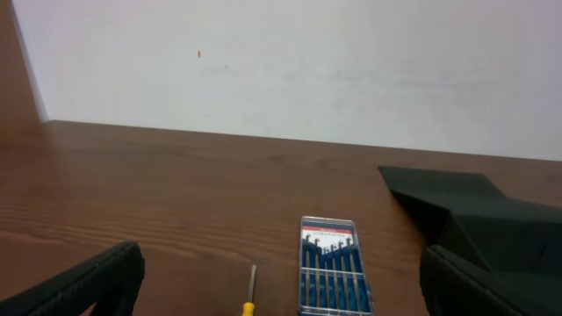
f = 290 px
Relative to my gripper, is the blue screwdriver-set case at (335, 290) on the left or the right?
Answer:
The answer is right.
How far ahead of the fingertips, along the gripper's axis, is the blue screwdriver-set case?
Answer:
Estimated 124 mm.
